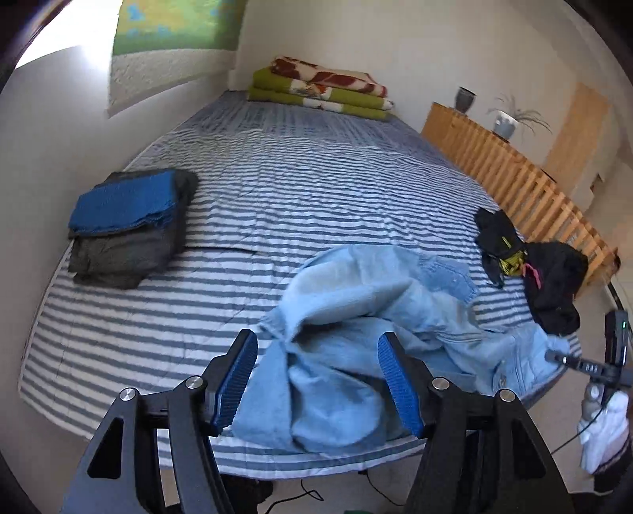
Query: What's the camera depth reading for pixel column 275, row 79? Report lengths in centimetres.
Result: 123.4 cm
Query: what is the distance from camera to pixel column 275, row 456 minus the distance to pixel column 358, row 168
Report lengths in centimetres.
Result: -55.2 cm
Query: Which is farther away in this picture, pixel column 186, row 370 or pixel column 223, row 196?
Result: pixel column 223, row 196
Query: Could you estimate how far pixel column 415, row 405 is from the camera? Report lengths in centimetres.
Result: 6.8 cm
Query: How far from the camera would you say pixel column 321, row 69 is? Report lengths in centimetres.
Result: 131.2 cm
